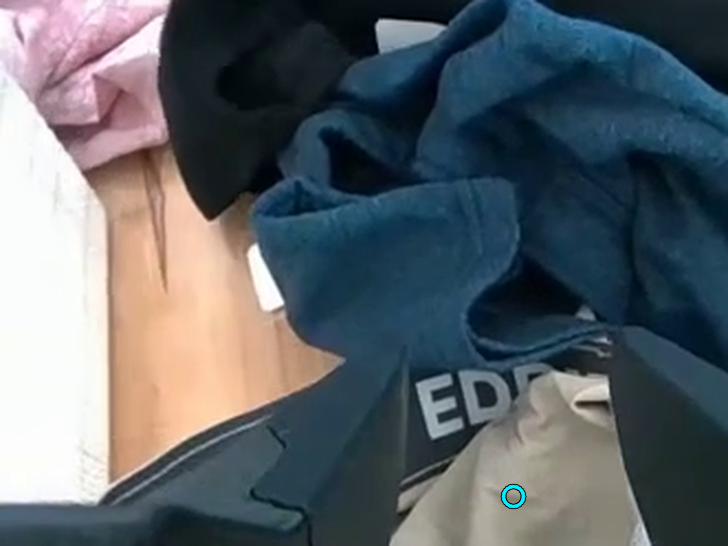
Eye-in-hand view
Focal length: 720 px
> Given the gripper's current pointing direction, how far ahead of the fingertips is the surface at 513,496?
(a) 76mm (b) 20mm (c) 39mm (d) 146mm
(a) 76mm
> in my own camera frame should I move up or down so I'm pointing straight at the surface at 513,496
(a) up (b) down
(b) down
